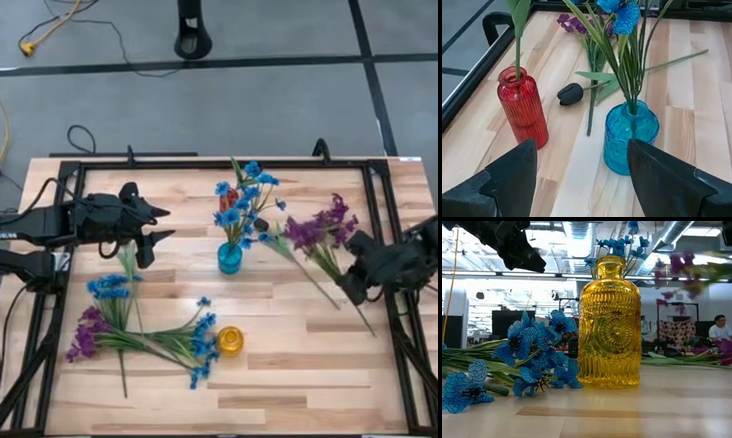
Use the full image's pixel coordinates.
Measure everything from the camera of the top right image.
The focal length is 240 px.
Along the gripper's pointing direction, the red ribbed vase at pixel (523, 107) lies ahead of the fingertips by 19cm.
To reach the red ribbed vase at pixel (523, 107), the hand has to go left.
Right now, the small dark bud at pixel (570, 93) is 30cm from the gripper tips.
